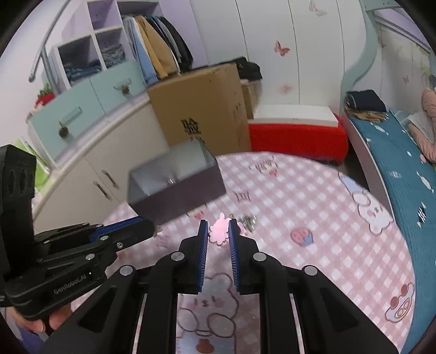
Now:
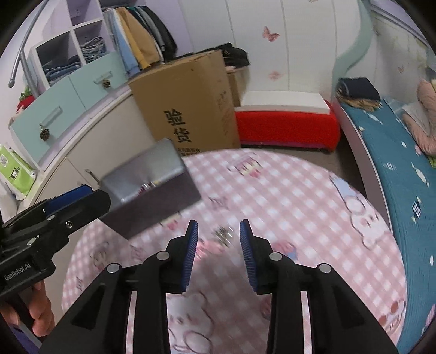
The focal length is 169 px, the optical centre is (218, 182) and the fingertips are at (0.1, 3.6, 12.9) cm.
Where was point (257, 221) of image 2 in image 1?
[277, 211]
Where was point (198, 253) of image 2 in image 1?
[224, 239]
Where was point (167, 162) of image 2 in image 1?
[194, 161]
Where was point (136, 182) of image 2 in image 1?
[162, 178]
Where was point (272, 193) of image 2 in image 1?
[289, 188]
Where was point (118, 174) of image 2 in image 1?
[144, 169]
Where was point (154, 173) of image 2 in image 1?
[180, 170]
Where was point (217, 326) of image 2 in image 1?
[242, 306]
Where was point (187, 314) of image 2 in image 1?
[212, 296]
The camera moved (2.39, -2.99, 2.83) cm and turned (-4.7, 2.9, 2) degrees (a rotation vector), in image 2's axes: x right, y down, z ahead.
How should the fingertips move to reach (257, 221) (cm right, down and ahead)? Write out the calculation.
Same point in image 1: (277, 211)
Lens distortion: small
Corrected for the turn = (277, 211) rotated by (4.7, -2.9, -2) degrees = (268, 195)
Parallax in y = 195 - 221 = -26 px
Pixels from centre = 195 - 182 = 13 px
Depth = (focal length * move down - pixels from centre * move ahead) / parallax = (169 * (-2.99) - 13 * 2.83) / (-26) = (-505.31 - 36.79) / (-26) = -542.1 / (-26) = 20.9 cm
Right of the camera ≈ 4.9 cm
Down from the camera ≈ 5.0 cm
From the fingertips = (right, down, depth) - fingertips = (4.9, 5.0, 20.9) - (0.1, 3.6, 12.9) = (4.8, 1.4, 8.0) cm
Would closing now pinch that exact spot? no
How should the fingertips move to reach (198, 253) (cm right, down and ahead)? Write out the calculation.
Same point in image 1: (224, 239)
Lens distortion: too large to triangulate
Depth by eye ≈ 19.5 cm
Right of the camera ≈ -2.5 cm
Down from the camera ≈ 8.8 cm
From the fingertips = (right, down, depth) - fingertips = (-2.5, 8.8, 19.5) - (0.1, 3.6, 12.9) = (-2.6, 5.2, 6.6) cm
Would closing now pinch that exact spot? no
